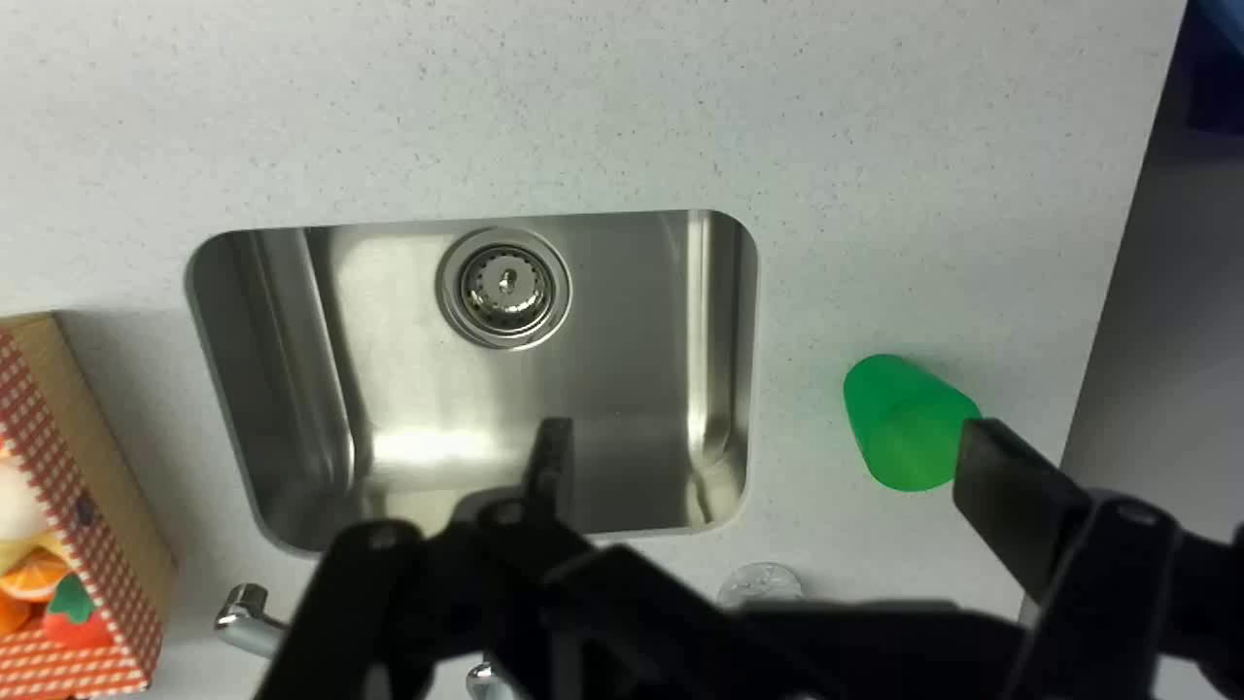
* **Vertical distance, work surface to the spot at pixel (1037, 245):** 0.000 m
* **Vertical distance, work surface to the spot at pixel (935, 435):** 0.101 m
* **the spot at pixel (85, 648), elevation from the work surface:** 0.077 m
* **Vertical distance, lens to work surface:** 0.459 m
